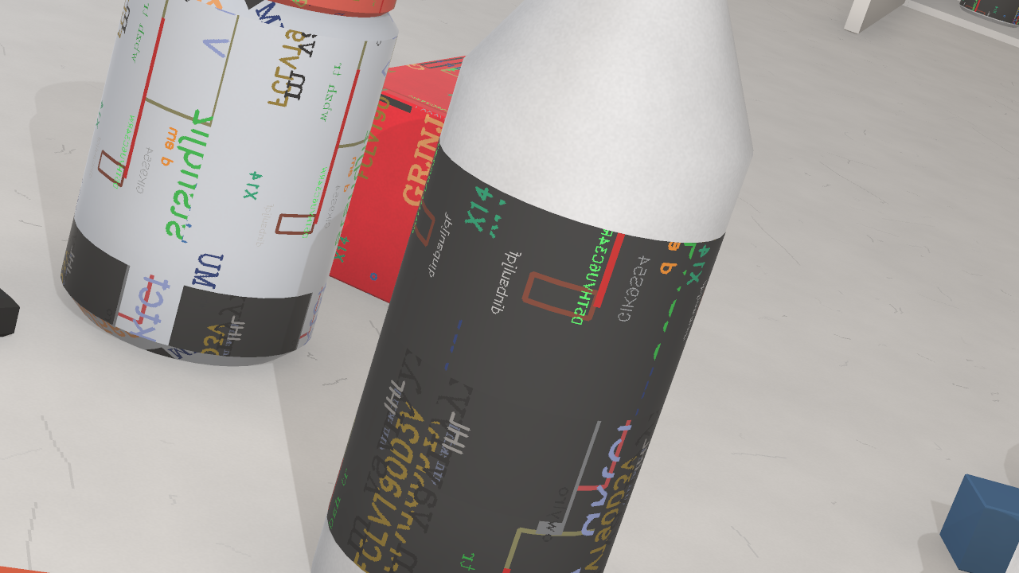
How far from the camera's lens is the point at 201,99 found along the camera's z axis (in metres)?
0.478

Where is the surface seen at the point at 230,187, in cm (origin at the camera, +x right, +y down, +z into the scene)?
(-7.6, -2.7, 48.6)

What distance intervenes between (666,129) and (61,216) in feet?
0.957

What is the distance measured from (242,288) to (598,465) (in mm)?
153

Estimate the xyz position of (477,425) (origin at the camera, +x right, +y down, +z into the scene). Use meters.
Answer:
(-0.007, 0.029, 0.376)

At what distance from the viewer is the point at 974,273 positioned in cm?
89.8

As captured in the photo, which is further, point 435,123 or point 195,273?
point 435,123

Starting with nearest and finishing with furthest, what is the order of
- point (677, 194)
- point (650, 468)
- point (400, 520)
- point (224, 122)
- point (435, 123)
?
point (677, 194)
point (400, 520)
point (224, 122)
point (650, 468)
point (435, 123)

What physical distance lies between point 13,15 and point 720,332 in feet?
1.173

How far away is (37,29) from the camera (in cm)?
79.5

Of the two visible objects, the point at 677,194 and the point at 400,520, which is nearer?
the point at 677,194

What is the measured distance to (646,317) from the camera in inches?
14.67

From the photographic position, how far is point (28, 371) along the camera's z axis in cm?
47.3

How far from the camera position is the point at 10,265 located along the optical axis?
536 millimetres

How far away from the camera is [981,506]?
531 millimetres

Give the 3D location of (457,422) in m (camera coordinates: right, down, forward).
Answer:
(-0.011, 0.029, 0.377)

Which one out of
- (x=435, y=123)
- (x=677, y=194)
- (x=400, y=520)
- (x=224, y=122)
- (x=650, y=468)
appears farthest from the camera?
(x=435, y=123)

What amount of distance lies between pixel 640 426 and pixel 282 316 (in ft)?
0.512

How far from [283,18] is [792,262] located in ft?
1.289

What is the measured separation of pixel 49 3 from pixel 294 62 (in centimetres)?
40.9

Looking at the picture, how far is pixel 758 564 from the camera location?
1.632ft

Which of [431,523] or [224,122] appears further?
[224,122]

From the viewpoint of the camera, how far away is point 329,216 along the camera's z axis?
510 mm
